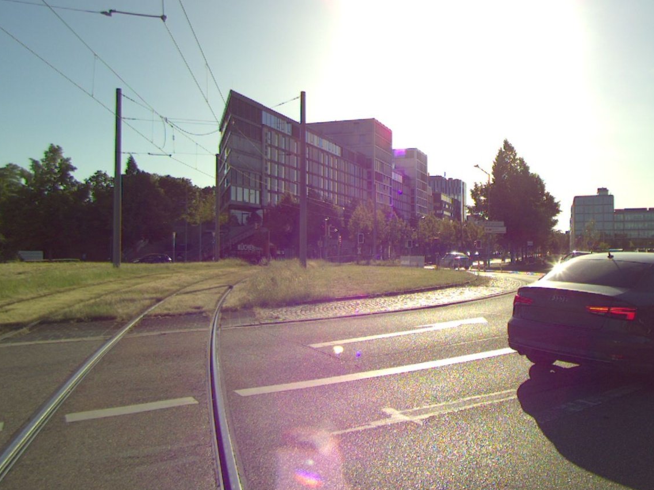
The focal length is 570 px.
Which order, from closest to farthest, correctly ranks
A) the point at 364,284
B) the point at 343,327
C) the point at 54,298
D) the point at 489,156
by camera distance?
the point at 343,327, the point at 54,298, the point at 364,284, the point at 489,156

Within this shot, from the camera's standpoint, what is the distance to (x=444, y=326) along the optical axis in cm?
975

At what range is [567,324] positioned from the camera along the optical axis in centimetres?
539

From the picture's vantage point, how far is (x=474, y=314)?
11.1 metres

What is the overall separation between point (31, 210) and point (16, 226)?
2272 mm

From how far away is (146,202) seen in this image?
69241 mm

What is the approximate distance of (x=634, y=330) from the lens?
5313 mm

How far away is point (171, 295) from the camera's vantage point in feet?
49.1

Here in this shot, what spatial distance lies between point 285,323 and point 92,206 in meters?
64.9

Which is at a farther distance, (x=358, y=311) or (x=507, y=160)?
(x=507, y=160)

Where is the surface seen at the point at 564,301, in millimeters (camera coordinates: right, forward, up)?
(2349, 5411, -537)

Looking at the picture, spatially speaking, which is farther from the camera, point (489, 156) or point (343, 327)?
point (489, 156)

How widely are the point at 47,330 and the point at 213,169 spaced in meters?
36.7

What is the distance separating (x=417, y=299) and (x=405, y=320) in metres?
3.29

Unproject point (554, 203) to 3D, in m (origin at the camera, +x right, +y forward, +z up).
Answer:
(27.27, 65.43, 4.78)

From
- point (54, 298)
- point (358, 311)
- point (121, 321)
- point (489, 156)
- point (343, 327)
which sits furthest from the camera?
point (489, 156)

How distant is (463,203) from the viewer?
236 feet

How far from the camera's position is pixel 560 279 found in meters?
5.87

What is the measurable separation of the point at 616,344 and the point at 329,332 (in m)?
5.02

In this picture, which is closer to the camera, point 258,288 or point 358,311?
point 358,311

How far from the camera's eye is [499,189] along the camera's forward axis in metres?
65.4

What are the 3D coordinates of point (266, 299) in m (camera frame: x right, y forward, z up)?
(-1.35, 13.18, -1.20)

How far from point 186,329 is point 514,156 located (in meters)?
65.1
